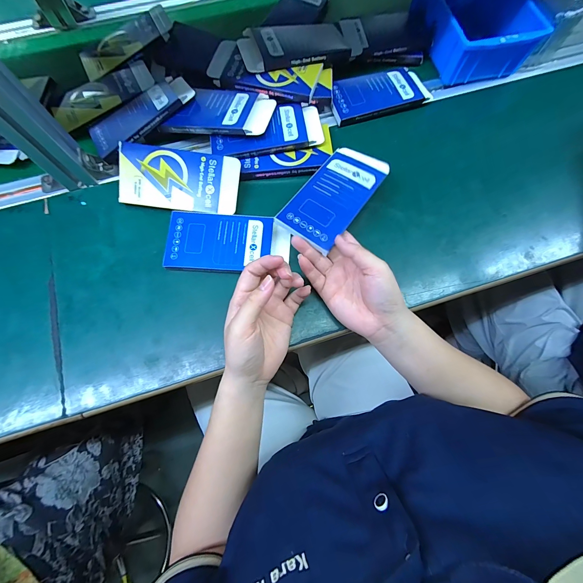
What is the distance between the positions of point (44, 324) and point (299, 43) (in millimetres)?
513

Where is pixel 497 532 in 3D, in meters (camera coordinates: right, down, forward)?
(0.122, 0.142, 0.163)

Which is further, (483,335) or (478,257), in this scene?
(483,335)

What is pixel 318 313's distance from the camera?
34.2cm

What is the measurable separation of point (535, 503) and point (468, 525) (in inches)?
1.71

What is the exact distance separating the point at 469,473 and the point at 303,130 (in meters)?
0.41

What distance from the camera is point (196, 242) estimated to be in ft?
1.16

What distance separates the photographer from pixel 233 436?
0.29 meters

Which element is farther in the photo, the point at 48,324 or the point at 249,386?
the point at 48,324

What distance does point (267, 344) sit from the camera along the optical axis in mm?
301

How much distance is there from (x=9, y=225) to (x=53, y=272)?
97 mm

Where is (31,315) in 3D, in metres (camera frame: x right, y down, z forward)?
(-0.315, 0.029, 0.335)

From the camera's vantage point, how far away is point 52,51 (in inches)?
19.06

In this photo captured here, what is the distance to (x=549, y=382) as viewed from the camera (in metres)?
0.50

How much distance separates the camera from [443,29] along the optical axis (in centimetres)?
42.0

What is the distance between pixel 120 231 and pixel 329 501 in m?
0.39

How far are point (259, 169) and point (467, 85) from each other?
1.219ft

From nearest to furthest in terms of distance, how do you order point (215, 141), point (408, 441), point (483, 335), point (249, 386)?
point (408, 441) < point (249, 386) < point (215, 141) < point (483, 335)

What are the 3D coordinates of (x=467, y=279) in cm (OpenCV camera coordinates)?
(22.7, -1.6, 35.5)

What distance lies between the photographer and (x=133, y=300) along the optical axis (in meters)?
0.34

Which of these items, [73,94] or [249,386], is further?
[73,94]

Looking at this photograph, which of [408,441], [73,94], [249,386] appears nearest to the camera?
[408,441]

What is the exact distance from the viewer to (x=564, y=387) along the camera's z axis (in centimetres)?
48.9
